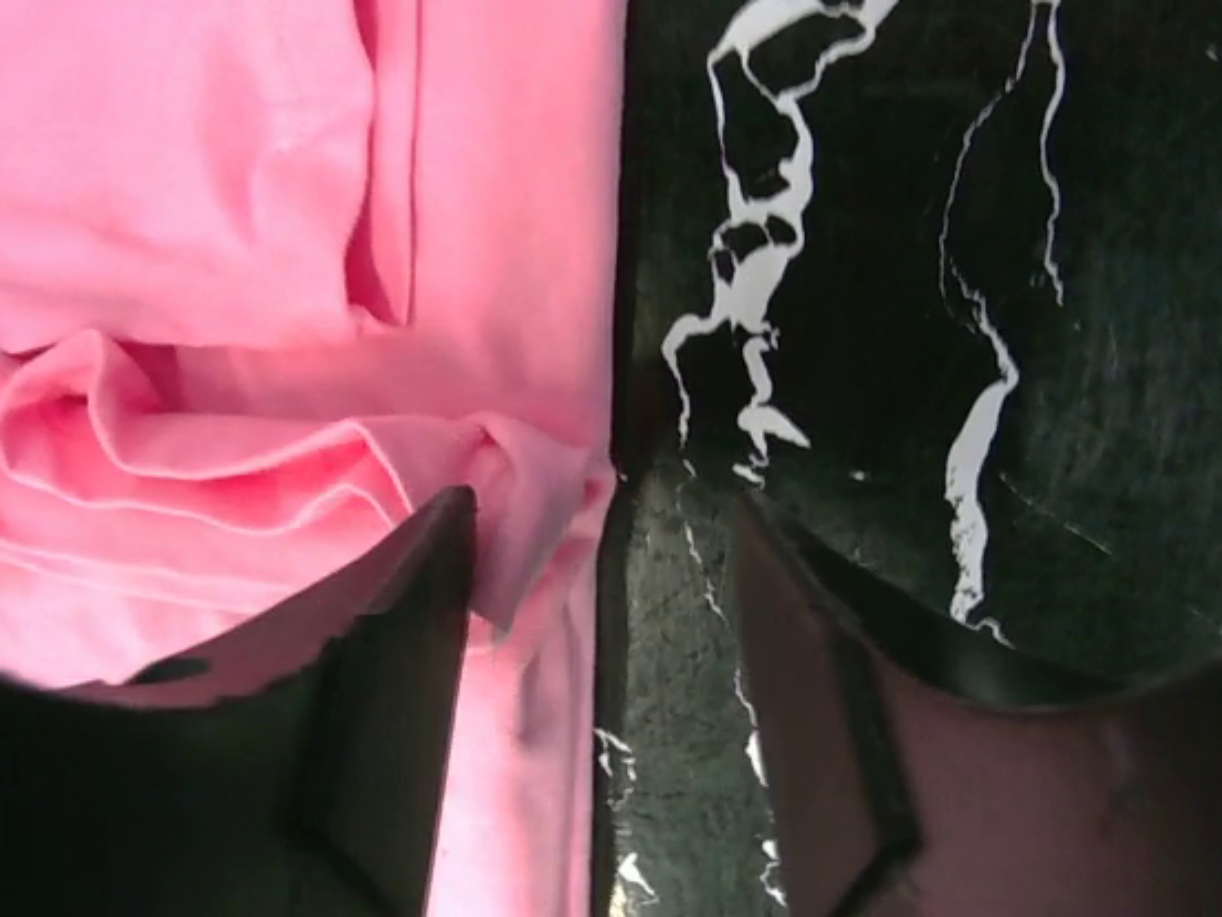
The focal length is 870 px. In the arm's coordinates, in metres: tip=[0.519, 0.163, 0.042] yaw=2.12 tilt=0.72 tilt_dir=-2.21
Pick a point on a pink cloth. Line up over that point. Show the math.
Pink cloth: at (255, 233)
Spot straight below the gripper: (642, 465)
Error right in the image ≈ -0.075 m
Error up in the image ≈ 0.047 m
Image right, in the arm's axes = (cos(yaw), sin(yaw)) = (cos(2.12), sin(2.12)) = (-0.522, 0.853)
Image up, in the arm's axes = (-sin(yaw), cos(yaw)) = (-0.853, -0.522)
Move = error right · image right + error up · image up = -0.075 · (-0.522, 0.853) + 0.047 · (-0.853, -0.522) = (-0.001, -0.089) m
New position = tip + move = (0.519, 0.163) + (-0.001, -0.089) = (0.518, 0.074) m
Length of the move = √((-0.001)² + (-0.089)²) = 0.089 m
Lined up already (within 0.02 m)? 0.089 ≥ 0.02, so no
